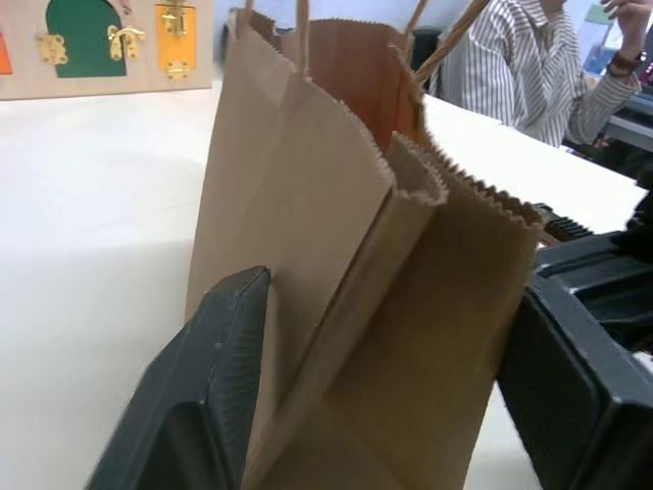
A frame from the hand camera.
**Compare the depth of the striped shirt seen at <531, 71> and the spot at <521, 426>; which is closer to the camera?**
The spot at <521, 426>.

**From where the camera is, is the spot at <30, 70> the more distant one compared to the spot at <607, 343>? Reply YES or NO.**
YES.

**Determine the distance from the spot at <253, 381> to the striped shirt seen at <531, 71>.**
104.8 cm.

